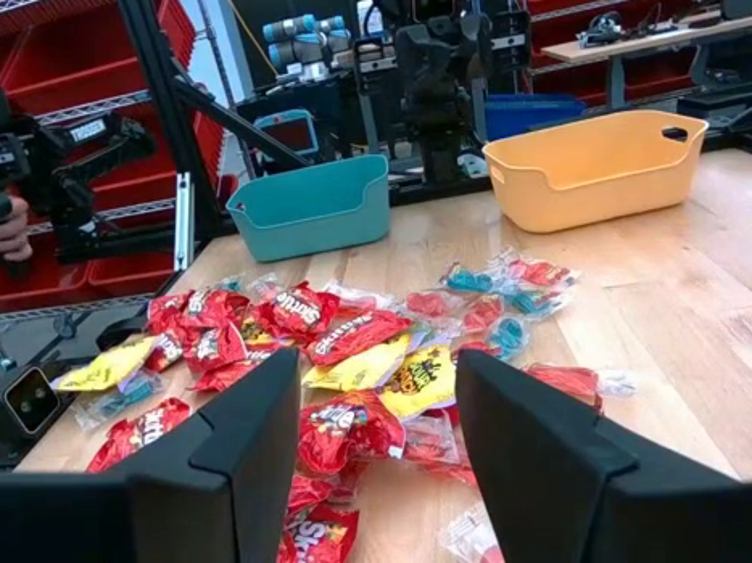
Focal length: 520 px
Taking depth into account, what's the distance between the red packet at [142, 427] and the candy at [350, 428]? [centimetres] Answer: 17.5
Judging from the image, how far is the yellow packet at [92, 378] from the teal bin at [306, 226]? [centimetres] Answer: 29.0
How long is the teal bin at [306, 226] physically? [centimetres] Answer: 18.2
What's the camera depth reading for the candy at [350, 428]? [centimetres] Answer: 29.1
